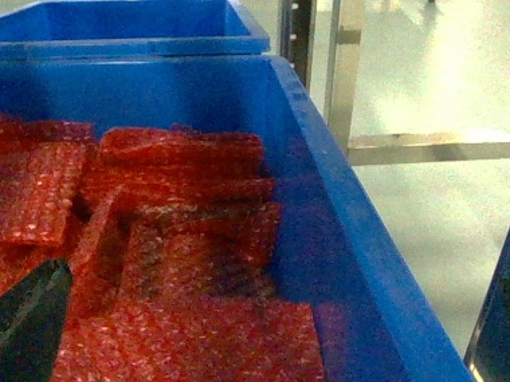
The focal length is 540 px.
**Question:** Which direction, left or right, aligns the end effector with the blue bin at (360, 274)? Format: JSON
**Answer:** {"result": "right"}

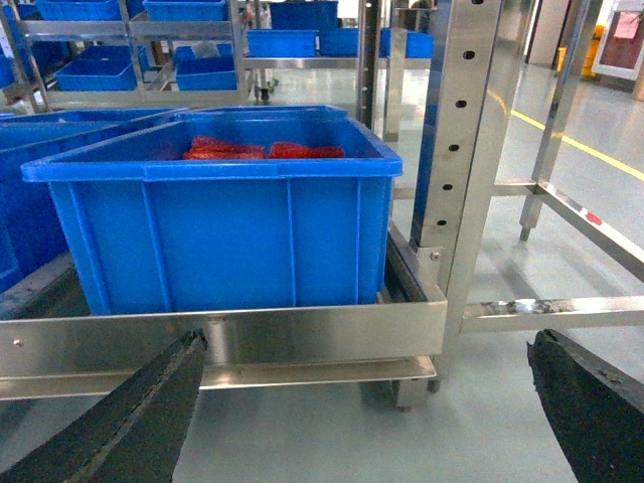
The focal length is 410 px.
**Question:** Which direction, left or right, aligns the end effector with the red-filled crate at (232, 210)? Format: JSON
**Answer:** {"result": "left"}

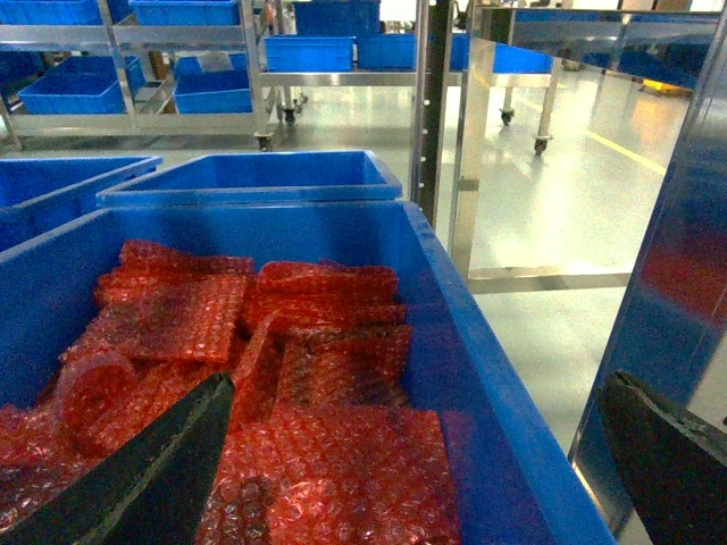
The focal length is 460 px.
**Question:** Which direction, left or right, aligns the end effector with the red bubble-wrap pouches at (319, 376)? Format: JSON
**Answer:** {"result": "left"}

